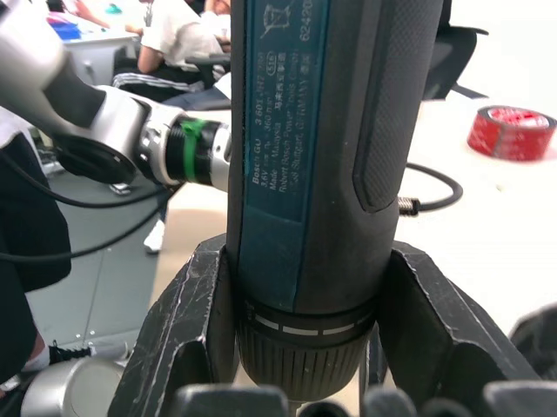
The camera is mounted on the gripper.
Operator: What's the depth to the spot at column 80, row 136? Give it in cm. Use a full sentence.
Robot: The estimated depth of the spot at column 80, row 136 from the camera is 25.6 centimeters.
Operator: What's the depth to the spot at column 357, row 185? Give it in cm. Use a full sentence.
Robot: The estimated depth of the spot at column 357, row 185 from the camera is 6.0 centimeters.
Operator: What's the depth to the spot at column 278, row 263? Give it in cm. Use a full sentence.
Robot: The estimated depth of the spot at column 278, row 263 from the camera is 6.7 centimeters.
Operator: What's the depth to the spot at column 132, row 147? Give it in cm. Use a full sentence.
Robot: The estimated depth of the spot at column 132, row 147 from the camera is 27.1 centimeters.
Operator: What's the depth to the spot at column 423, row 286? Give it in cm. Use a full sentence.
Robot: The estimated depth of the spot at column 423, row 286 from the camera is 6.6 centimeters.
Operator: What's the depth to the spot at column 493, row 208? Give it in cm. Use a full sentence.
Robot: The estimated depth of the spot at column 493, row 208 from the camera is 37.5 centimeters.
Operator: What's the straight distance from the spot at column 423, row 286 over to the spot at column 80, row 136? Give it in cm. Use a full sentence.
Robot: The estimated distance from the spot at column 80, row 136 to the spot at column 423, row 286 is 26.9 centimeters.
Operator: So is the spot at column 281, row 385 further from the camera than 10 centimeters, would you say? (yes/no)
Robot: no
